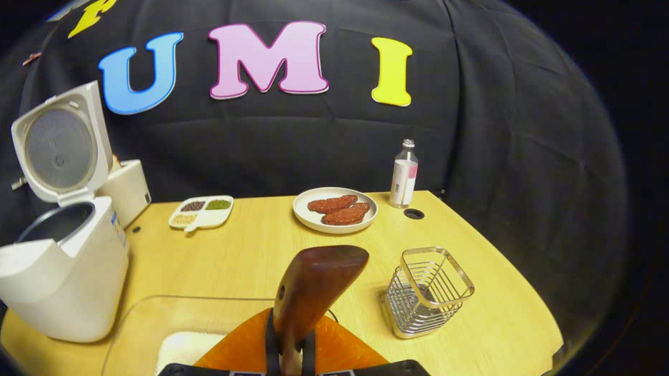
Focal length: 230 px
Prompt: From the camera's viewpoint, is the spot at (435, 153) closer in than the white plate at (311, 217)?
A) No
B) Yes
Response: A) No

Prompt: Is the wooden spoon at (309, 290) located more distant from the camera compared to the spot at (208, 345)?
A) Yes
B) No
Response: B) No

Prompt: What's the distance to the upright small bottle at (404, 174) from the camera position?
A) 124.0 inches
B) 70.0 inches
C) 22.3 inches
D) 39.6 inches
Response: C) 22.3 inches

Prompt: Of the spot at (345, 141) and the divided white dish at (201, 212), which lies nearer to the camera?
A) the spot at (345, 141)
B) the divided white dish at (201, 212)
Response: B) the divided white dish at (201, 212)

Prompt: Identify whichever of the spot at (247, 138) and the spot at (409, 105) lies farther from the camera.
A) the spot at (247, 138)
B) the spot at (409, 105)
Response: B) the spot at (409, 105)

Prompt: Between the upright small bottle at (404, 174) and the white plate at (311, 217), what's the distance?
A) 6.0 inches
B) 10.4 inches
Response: B) 10.4 inches

